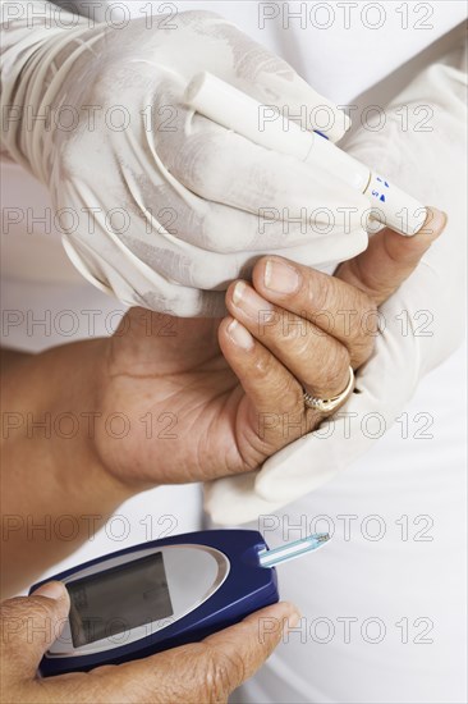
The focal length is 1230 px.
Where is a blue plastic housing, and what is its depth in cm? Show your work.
Pixel: (203, 617)
Edge pixels: (40, 668), (273, 568)
Apparent size = sqrt((273 - 40)^2 + (668 - 568)^2) = 254 px
Physical size: about 9.5 cm
Distance = focal length * physical size / apparent size = 1230 * 9.5 / 254 = 46.0 cm
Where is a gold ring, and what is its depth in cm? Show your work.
Pixel: (330, 401)
Edge pixels: (307, 407), (353, 384)
Apparent size = sqrt((353 - 307)^2 + (407 - 384)^2) = 51 px
Physical size: about 2.1 cm
Distance = focal length * physical size / apparent size = 1230 * 2.1 / 51 = 50.6 cm
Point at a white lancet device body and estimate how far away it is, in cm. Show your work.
Pixel: (303, 149)
Edge pixels: (191, 82), (423, 220)
Apparent size = sqrt((423 - 191)^2 + (220 - 82)^2) = 270 px
Physical size: about 9.4 cm
Distance = focal length * physical size / apparent size = 1230 * 9.4 / 270 = 42.8 cm
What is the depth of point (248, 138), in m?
0.425
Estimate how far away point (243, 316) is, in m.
0.450
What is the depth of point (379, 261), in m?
0.486
